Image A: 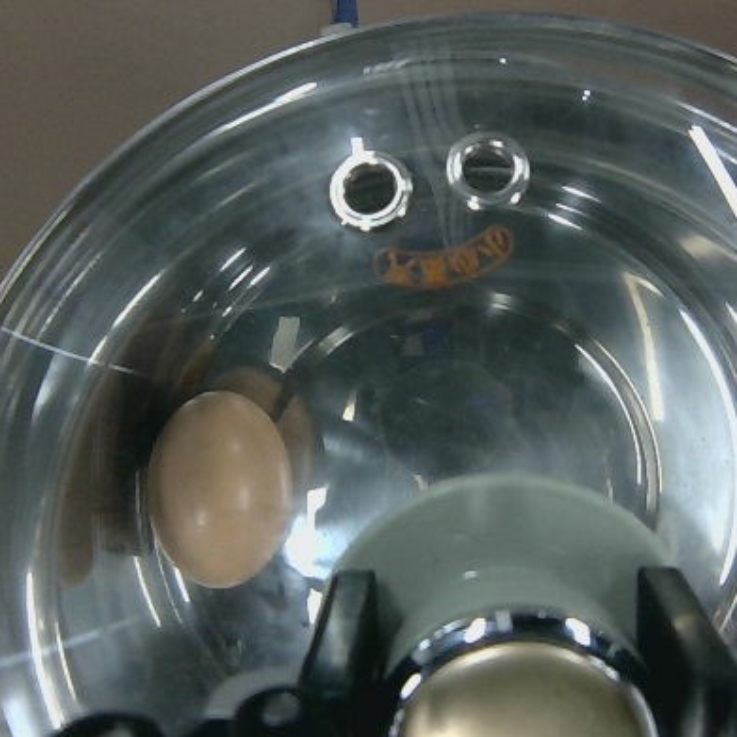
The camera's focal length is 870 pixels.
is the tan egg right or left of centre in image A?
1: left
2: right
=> 1: left
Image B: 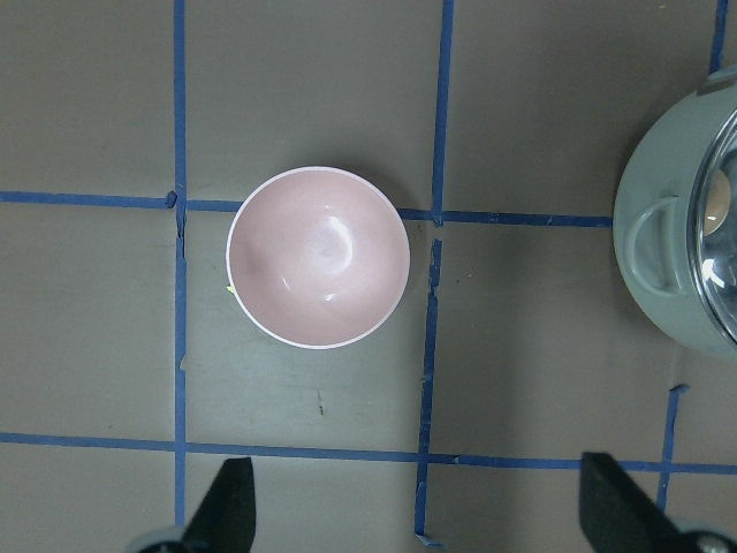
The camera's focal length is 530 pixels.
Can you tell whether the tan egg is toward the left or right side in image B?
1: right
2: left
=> 1: right
